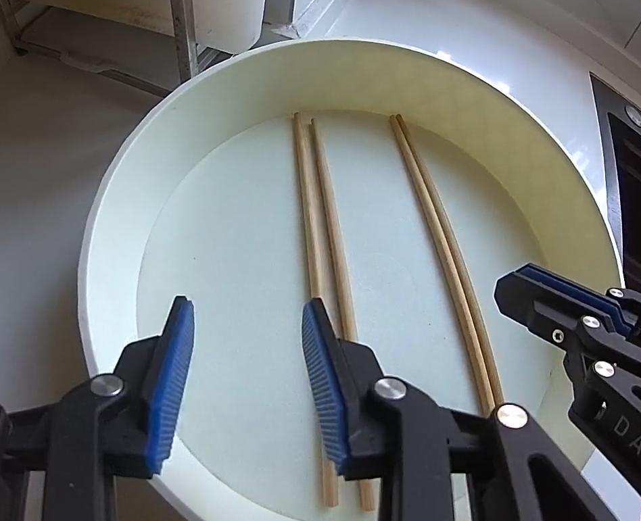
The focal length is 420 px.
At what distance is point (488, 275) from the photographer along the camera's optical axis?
25.0cm

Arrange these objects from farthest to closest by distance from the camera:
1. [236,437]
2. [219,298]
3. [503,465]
[219,298]
[236,437]
[503,465]

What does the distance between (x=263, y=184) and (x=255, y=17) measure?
0.102 m

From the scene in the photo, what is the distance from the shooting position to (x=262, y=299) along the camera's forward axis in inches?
8.62

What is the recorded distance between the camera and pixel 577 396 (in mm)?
99

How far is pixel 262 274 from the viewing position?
22.4cm

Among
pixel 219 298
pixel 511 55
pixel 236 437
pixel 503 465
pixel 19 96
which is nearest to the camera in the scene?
pixel 503 465

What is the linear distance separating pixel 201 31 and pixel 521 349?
0.279 meters

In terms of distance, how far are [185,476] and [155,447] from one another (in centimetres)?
10.1

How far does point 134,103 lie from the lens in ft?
0.930

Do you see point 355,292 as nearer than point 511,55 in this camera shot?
Yes

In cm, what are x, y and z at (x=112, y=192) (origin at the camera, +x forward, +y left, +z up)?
(16.8, 9.3, 2.9)

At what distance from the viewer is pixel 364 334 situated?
221 mm

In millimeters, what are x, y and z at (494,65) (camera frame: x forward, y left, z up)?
(386, -198, 199)

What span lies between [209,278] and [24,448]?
6.28 inches

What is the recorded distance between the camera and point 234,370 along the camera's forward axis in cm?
20.1

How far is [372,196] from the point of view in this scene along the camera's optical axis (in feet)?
0.841

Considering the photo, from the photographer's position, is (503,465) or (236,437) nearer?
(503,465)

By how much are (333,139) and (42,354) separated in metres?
0.232

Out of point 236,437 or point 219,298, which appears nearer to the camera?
point 236,437

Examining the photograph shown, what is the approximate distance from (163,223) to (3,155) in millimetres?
167

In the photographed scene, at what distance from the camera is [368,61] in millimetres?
247

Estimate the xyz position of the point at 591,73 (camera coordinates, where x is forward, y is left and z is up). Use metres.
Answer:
(0.441, -0.390, 0.234)
